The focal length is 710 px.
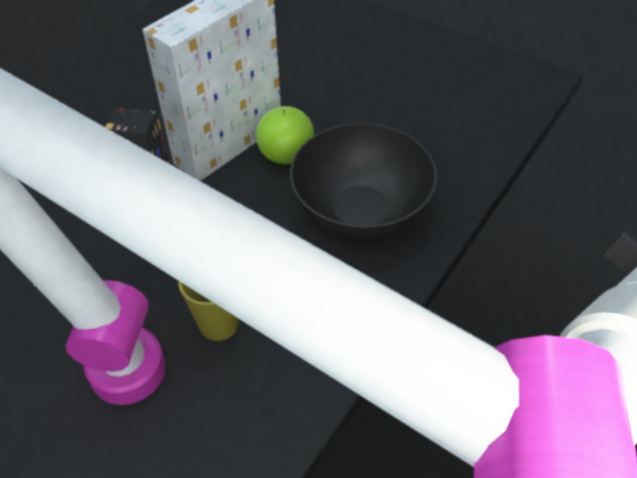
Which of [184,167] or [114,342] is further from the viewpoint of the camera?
[184,167]

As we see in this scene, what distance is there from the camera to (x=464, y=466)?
4.627 feet

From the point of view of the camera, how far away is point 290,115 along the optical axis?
0.95 m

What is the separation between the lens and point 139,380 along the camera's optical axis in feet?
2.45

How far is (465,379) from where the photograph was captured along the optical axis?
0.963ft

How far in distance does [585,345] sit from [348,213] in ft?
2.11

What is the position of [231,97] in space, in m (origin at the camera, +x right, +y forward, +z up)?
(-0.115, 0.934, 0.187)

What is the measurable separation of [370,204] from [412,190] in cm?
5.8

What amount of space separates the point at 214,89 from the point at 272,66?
10.3cm

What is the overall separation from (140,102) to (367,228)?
46.4 centimetres

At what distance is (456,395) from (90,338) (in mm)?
470

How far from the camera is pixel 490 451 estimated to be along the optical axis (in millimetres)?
286

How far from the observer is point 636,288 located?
1.212 feet

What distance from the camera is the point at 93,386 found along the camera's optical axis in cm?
75.4

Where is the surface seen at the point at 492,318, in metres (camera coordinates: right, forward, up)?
(0.396, 1.631, -0.180)

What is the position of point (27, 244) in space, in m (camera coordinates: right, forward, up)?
(-0.246, 0.593, -0.005)

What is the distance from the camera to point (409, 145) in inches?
36.94

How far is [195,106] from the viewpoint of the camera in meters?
0.89

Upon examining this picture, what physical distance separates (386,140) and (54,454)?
21.97 inches
